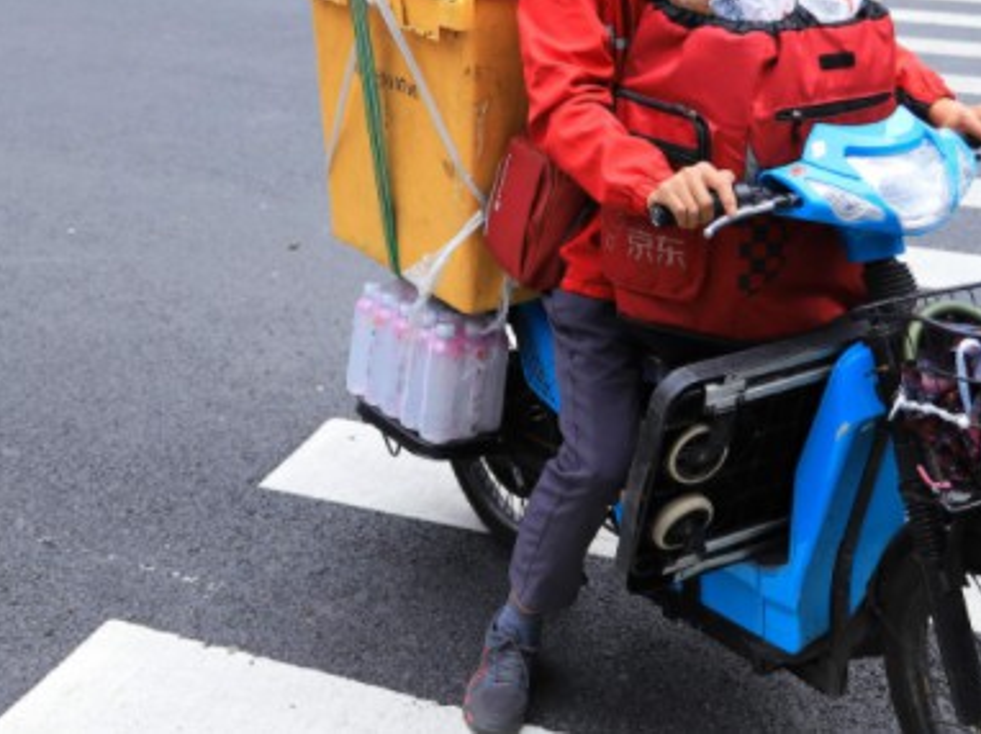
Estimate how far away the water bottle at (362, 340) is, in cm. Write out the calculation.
Edges: (374, 282), (353, 397)
Actual size ≈ 25.0 cm
Apparent size = √((374 − 353)² + (397 − 282)²) = 117 px
Focal length ≈ 1660 px
Depth = focal length × actual size ÷ apparent size = 1660 × 25.0 ÷ 117 = 354.7 cm
